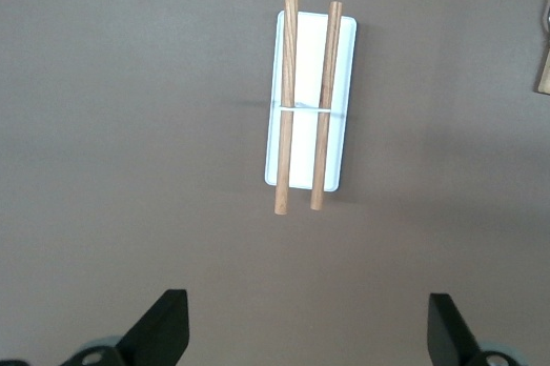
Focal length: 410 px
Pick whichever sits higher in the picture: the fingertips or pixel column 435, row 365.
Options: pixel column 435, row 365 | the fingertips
the fingertips

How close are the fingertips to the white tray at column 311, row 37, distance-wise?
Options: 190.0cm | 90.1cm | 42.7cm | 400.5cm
42.7cm

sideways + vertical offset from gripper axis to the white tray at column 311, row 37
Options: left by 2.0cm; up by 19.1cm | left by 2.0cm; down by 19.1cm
left by 2.0cm; up by 19.1cm

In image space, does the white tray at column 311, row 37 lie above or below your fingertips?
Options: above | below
above

